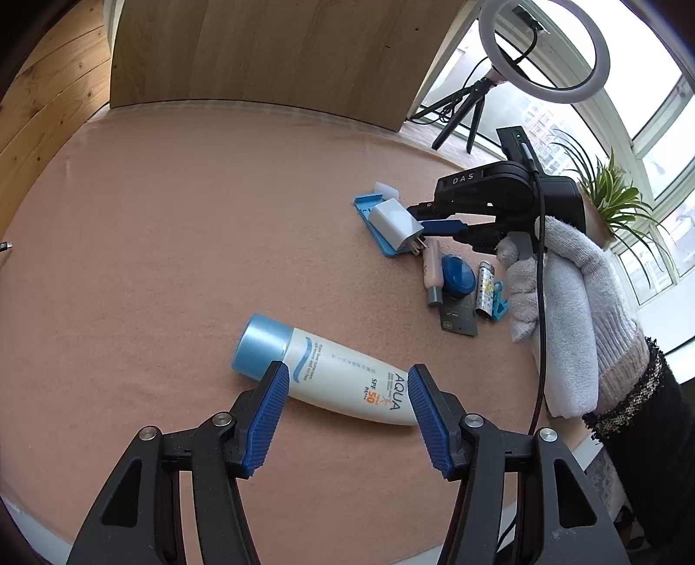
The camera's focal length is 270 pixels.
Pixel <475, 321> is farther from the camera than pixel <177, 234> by 71 millimeters.
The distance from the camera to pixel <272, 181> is 258 millimeters.
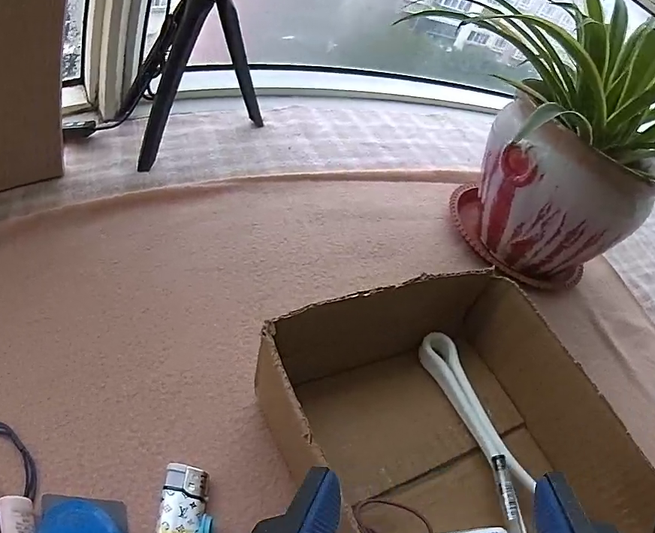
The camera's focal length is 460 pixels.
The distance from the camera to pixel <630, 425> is 300 millimeters.
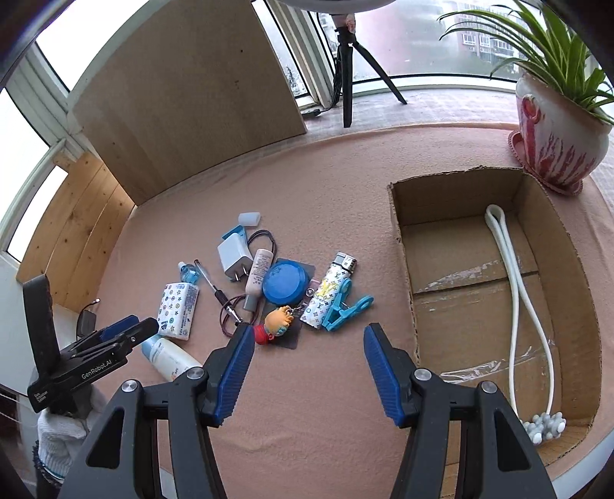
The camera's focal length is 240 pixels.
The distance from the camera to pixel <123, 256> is 463 millimeters.
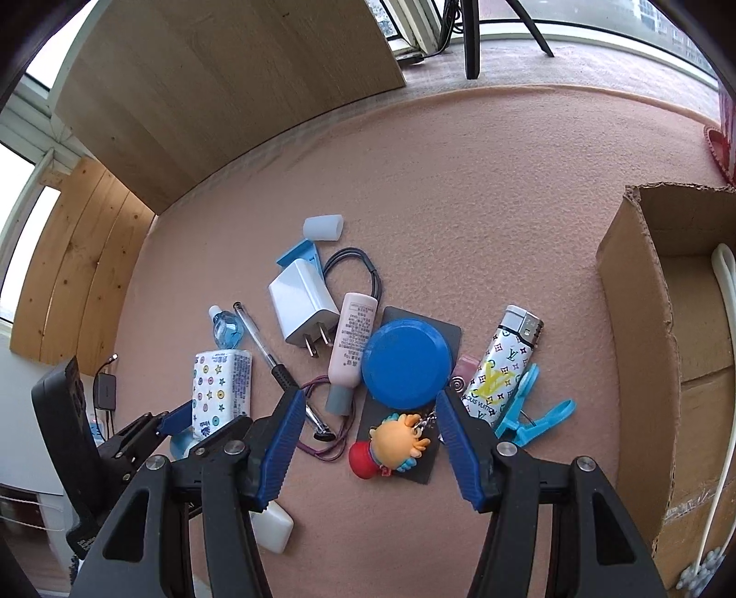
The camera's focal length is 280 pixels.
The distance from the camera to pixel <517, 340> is 131 millimeters.
